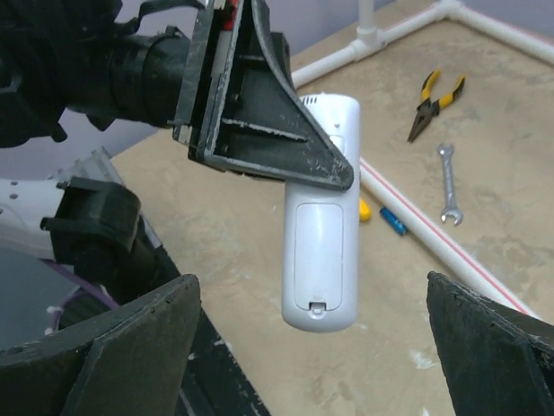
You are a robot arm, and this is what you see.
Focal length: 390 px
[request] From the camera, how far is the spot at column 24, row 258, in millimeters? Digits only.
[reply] 567
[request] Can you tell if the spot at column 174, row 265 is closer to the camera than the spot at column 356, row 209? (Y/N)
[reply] N
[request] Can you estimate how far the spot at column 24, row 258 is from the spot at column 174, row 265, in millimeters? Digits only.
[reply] 229
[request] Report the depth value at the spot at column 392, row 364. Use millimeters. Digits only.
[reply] 360
